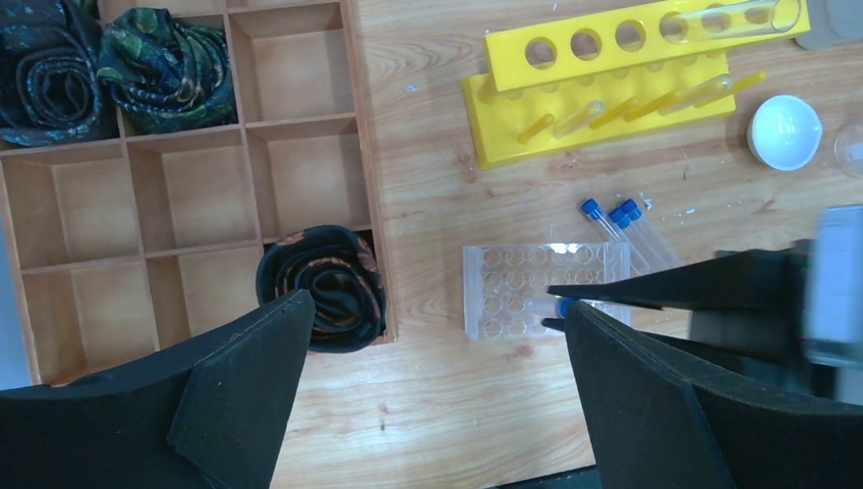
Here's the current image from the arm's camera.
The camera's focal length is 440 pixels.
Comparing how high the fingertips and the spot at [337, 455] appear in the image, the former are higher.
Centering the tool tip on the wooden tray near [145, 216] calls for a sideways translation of 21.9 cm to the left.
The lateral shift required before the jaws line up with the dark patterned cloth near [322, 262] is 8.2 cm to the left.
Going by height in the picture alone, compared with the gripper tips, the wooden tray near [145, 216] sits higher.
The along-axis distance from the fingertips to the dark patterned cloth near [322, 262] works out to 10.4 cm.
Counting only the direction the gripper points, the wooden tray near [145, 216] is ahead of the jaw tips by 13.9 cm.
